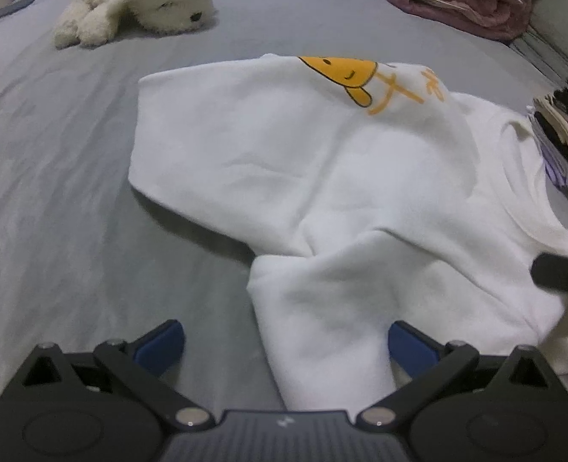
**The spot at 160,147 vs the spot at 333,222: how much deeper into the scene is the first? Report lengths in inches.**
0.9 inches

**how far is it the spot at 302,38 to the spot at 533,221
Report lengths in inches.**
14.1 inches

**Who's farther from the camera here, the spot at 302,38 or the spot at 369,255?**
the spot at 302,38

